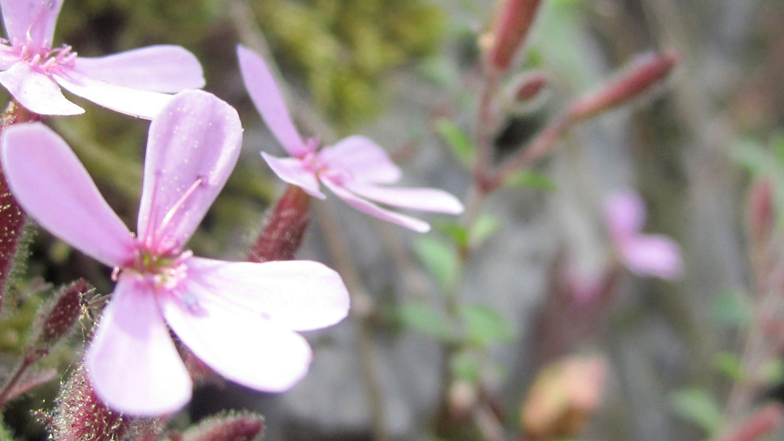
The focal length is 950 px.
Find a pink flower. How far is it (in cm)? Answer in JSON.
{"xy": [170, 273], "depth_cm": 3.8}
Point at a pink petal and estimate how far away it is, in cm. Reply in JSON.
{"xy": [277, 290], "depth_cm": 3.9}
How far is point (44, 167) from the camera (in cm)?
3.4
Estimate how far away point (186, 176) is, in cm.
3.9
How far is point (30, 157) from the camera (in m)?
0.033
